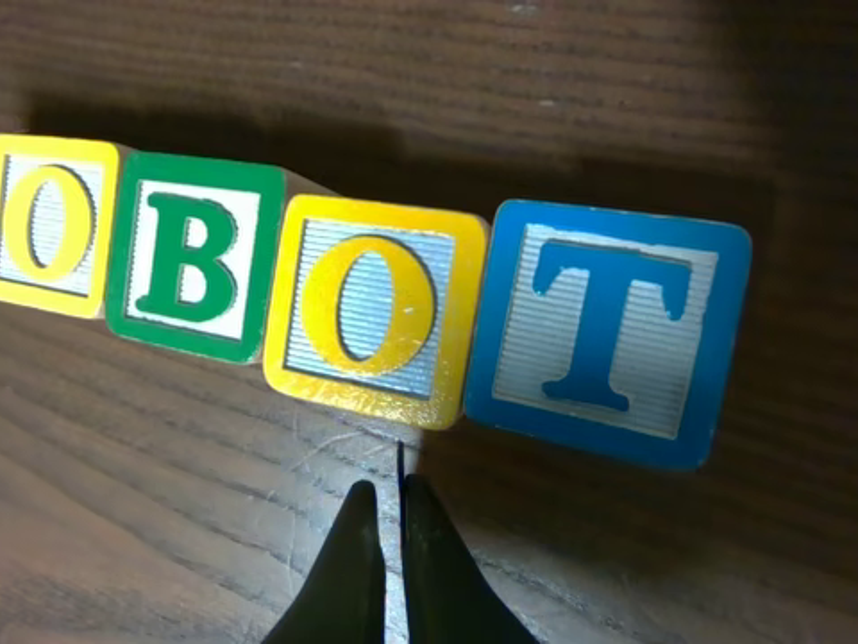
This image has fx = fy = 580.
Measured across, the block @ (x=614, y=283) comes to 3.0 cm.
